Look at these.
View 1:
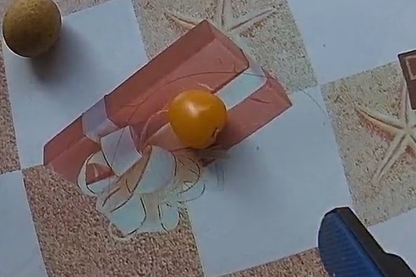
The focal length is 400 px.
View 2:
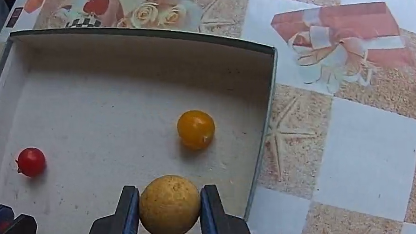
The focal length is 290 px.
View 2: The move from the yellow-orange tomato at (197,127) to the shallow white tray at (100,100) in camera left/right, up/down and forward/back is 6.4 centimetres left, 1.9 centimetres up and 4.3 centimetres forward.
